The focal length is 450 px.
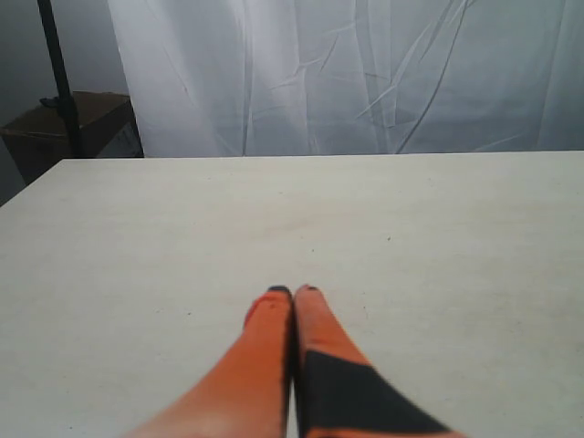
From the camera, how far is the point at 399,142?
2.734 ft

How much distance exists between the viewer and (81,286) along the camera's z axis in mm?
432

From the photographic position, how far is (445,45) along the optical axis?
74.5 centimetres

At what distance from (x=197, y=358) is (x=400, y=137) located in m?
0.598

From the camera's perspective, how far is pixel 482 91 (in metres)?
0.776

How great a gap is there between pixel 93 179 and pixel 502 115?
67.7cm

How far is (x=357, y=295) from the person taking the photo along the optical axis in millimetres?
409

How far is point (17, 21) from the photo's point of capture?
32.76 inches

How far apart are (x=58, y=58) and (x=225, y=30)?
26.5 centimetres

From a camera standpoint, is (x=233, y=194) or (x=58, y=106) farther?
(x=58, y=106)

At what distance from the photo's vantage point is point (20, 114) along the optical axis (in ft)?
2.997

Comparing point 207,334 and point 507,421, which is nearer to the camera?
point 507,421

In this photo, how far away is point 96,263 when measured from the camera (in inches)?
18.33

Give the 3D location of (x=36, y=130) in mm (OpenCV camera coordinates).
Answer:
(-459, -122, 816)

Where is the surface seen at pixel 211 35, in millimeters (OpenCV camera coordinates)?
(-131, -268, 739)

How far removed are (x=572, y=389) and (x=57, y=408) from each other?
0.360 meters

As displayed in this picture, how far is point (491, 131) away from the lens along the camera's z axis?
809 mm

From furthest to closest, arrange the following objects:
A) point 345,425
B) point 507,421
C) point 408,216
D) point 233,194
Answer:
point 233,194, point 408,216, point 507,421, point 345,425

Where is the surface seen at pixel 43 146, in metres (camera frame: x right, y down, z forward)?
(-0.446, -0.095, 0.817)

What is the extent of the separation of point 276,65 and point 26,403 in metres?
0.603

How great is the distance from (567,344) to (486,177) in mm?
300

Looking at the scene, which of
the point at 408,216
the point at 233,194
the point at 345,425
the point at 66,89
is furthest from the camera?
the point at 66,89

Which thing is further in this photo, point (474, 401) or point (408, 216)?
point (408, 216)
